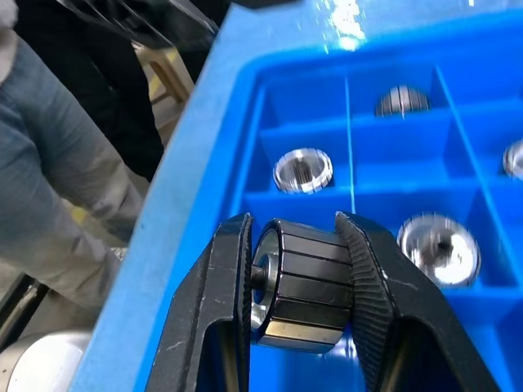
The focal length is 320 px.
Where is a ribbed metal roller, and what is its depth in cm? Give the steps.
Location: (302, 267)
Opposite edges: (293, 348), (310, 227)
Apparent span = √((310 - 293)² + (348 - 227)²) = 122 px
Physical span ≈ 3.2 cm
Depth = focal length × physical span / apparent span = 320 × 3.2 / 122 = 8.4 cm
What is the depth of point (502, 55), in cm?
17.3
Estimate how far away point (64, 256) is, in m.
0.69
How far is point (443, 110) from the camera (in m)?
0.17
